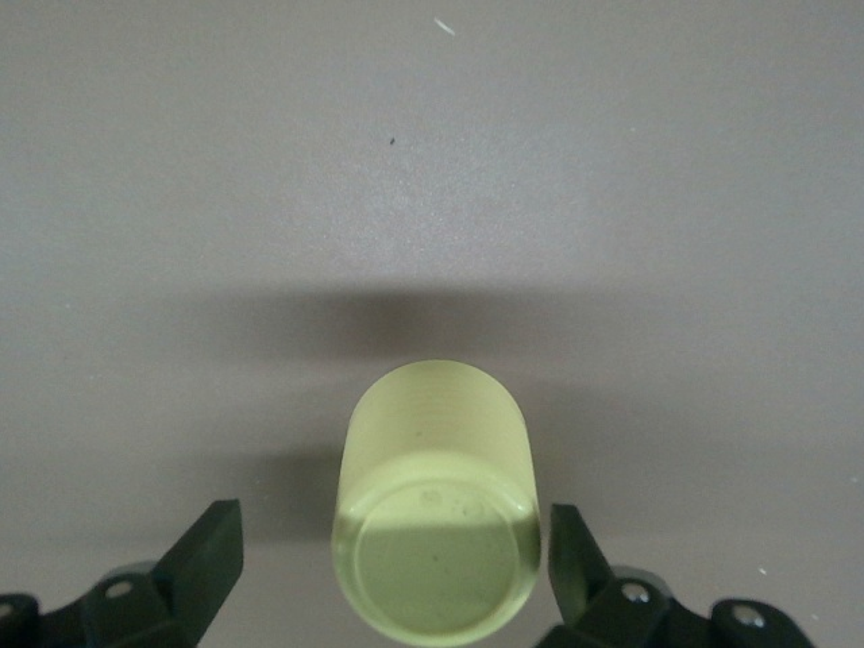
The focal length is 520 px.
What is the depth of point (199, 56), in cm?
20.0
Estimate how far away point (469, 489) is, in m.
0.134
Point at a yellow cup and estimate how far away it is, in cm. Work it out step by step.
Location: (436, 527)
Edge pixels: (338, 503), (536, 503)
Size in pixels = 536 - 338 = 198 px
Actual size ≈ 5.3 cm
Depth = focal length * actual size / size in pixels = 520 * 5.3 / 198 = 13.9 cm
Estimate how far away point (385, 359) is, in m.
0.214
